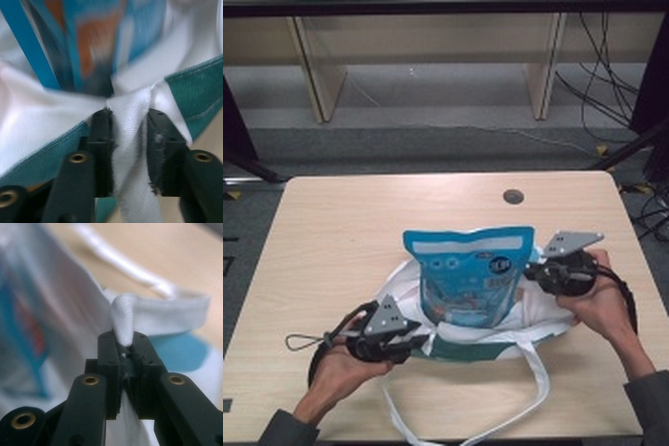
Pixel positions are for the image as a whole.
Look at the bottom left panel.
> The spot at pixel (11, 376) or the spot at pixel (194, 340): which one is nearer the camera?
It's the spot at pixel (11, 376).
> closer one? the spot at pixel (160, 347) / the spot at pixel (166, 277)
The spot at pixel (160, 347) is closer.
> Less than 8 inches between the lens and the spot at pixel (195, 270)? Return a boolean.
False
